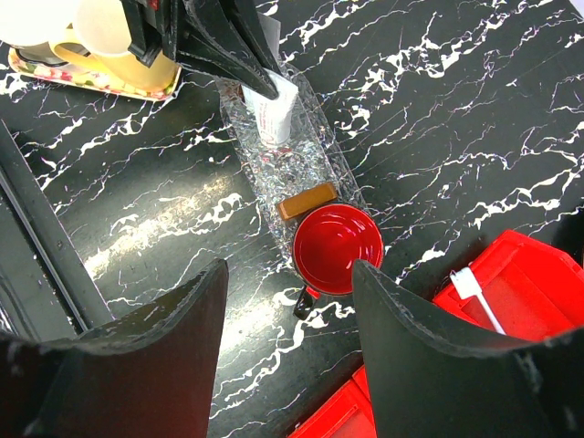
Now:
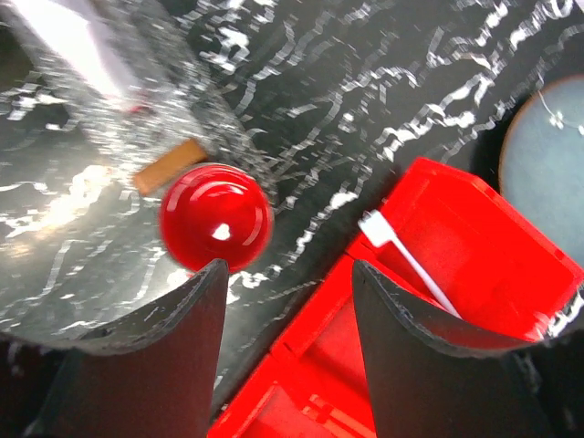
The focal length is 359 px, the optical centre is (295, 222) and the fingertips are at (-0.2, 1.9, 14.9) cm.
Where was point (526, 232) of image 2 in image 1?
out of view
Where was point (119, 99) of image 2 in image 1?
[274, 146]
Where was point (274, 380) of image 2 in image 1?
[354, 404]
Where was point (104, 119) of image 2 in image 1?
[259, 159]
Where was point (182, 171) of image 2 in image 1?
[317, 205]
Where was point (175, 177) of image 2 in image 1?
[311, 209]
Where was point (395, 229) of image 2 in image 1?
[481, 286]
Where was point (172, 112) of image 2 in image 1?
[306, 162]
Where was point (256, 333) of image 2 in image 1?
[338, 360]
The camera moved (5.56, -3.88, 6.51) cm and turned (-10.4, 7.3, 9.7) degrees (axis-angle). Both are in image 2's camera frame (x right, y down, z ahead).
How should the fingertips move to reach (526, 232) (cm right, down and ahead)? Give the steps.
Match in image 1: out of view, so can't triangulate
Estimated depth ≈ 31.6 cm
Right of the camera ≈ 20.6 cm
Down from the camera ≈ 0.8 cm
Offset = (right, down, depth) − fingertips = (20.6, 0.8, 31.6) − (-0.2, 1.9, 14.9) = (20.8, -1.1, 16.7) cm
If I closed now, would that point be between the fingertips? no
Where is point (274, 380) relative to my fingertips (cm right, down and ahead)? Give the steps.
Match in image 1: (354, 404)
Lens distortion: small
Without the rotation = (354, 404) rotated by (10.4, -7.3, -9.7) degrees = (327, 319)
Shift in y = 319 − 380 = -61 px
Pixels from centre = 319 − 222 = 97 px
Depth = (focal length × move down − pixels from centre × move ahead) ÷ shift = (359 × (-3.88) − 97 × 6.51) ÷ (-61) = (-1392.92 − 631.47) ÷ (-61) = -2024.39 ÷ (-61) = 33.2 cm
Right of the camera = (x − centre x) × depth ÷ focal length = (274 − 295) × 33.2 ÷ 359 = -1.9 cm
Down from the camera = (y − centre y) × depth ÷ focal length = (380 − 222) × 33.2 ÷ 359 = 14.6 cm
Offset = (right, down, depth) − fingertips = (-1.9, 14.6, 33.2) − (-0.2, 1.9, 14.9) = (-1.7, 12.7, 18.3) cm
If I closed now, would that point be between the fingertips? no
